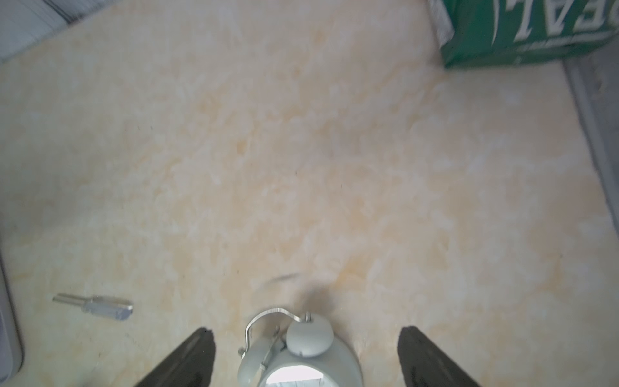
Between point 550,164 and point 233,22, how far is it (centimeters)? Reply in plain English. The 3D distance between point 233,22 and point 550,164 comes to 39.8cm.
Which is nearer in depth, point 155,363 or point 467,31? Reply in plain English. Of the two, point 155,363 and point 467,31, the one nearest the camera is point 467,31.
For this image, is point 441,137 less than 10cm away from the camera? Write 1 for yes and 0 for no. 0
